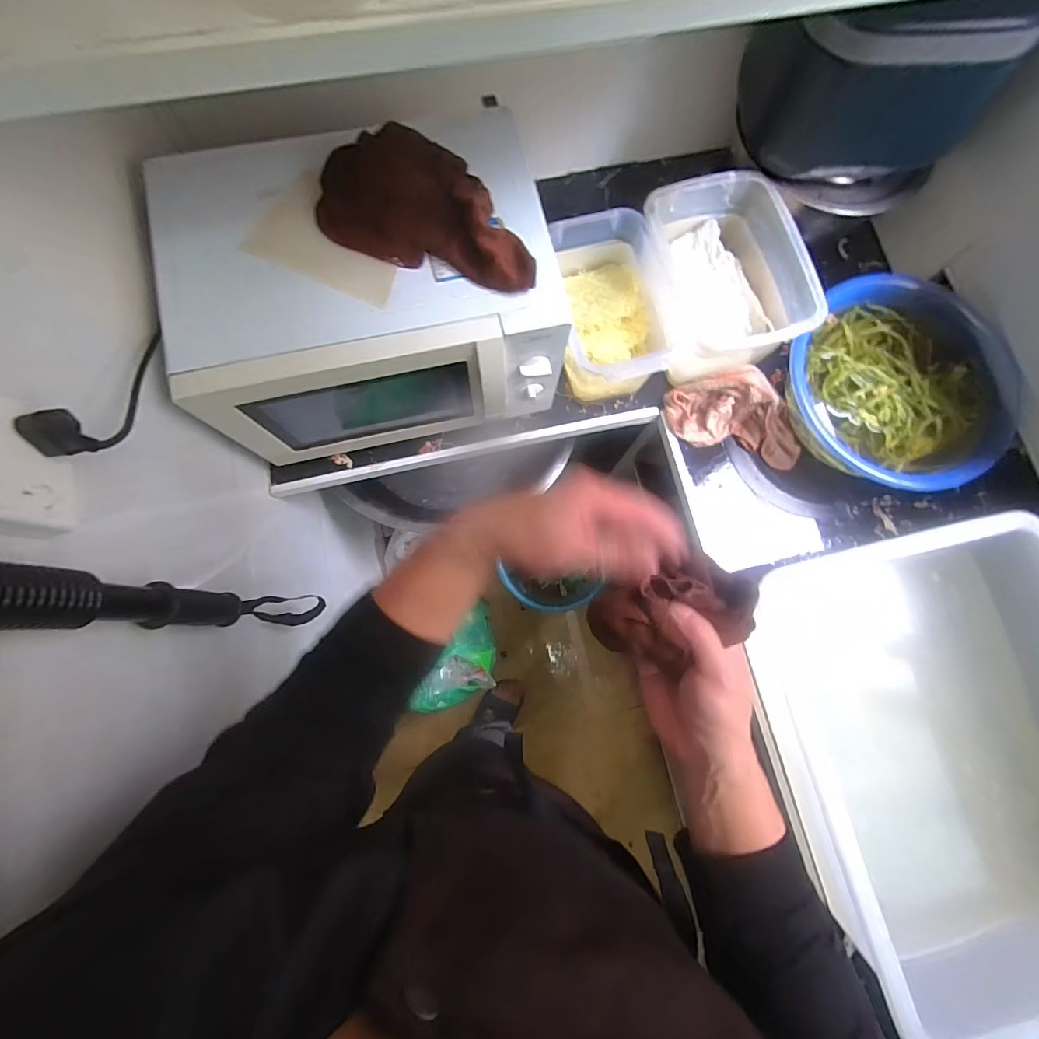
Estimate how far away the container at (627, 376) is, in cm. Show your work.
Edge pixels: (590, 213), (621, 397)
True size ~ 27.3 cm
Size in the image = sqrt((621 - 590)**2 + (397 - 213)**2) = 187 px
Focal length ~ 460 px
Depth = focal length * true size / size in the image = 460 * 27.3 / 187 = 67.2 cm
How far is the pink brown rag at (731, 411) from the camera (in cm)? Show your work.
Edge pixels: (663, 399), (797, 438)
True size ~ 21.4 cm
Size in the image = sqrt((797 - 663)**2 + (438 - 399)**2) = 140 px
Depth = focal length * true size / size in the image = 460 * 21.4 / 140 = 70.3 cm
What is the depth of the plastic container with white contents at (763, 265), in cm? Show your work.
Edge pixels: (703, 175), (755, 363)
True size ~ 28.5 cm
Size in the image = sqrt((755 - 703)**2 + (363 - 175)**2) = 195 px
Depth = focal length * true size / size in the image = 460 * 28.5 / 195 = 67.2 cm
